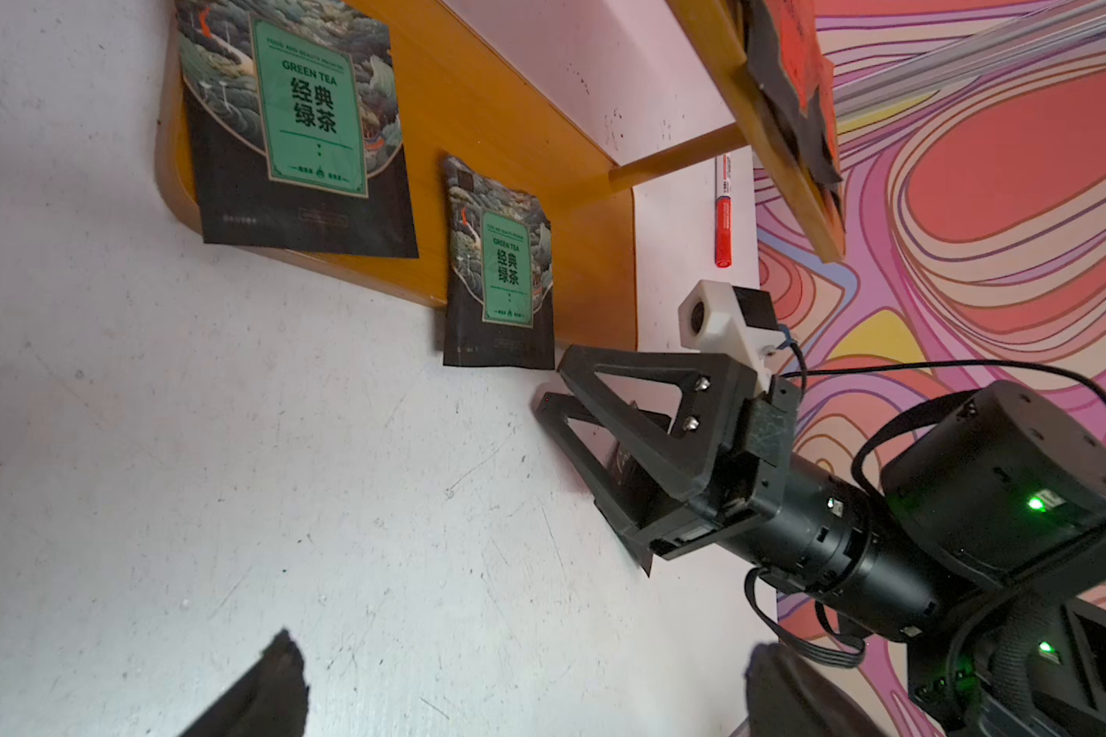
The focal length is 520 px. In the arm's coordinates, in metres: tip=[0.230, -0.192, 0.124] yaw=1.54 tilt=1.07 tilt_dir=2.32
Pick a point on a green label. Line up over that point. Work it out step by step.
Green label: pixel (309, 100)
Going straight down, the gripper lands at: (241, 598)
Gap right in the picture ~ -0.001 m
Gap up in the picture ~ 0.155 m
Picture right, in the arm's axes = (cos(yaw), sin(yaw)) = (cos(1.54), sin(1.54)) = (0.031, 1.000)
Picture up, in the arm's axes = (-sin(yaw), cos(yaw)) = (-1.000, 0.031)
Move = gap right * picture right + gap up * picture up = -0.001 * (0.031, 1.000) + 0.155 * (-1.000, 0.031) = (-0.155, 0.004) m
Goal = tip + move = (0.230, -0.192) + (-0.155, 0.004) = (0.075, -0.188) m
Length of the move = sqrt((-0.155)**2 + 0.004**2) = 0.155 m
Lined up to begin with (within 0.02 m)? 0.155 >= 0.02, so no
